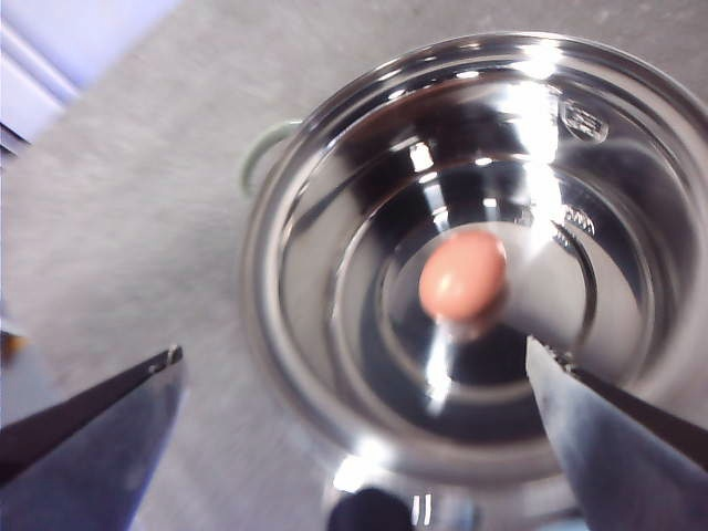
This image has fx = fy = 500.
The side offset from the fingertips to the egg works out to 5.6 cm right.
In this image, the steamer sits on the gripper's left.
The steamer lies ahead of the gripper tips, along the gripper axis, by 16.9 cm.
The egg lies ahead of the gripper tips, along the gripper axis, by 13.7 cm.
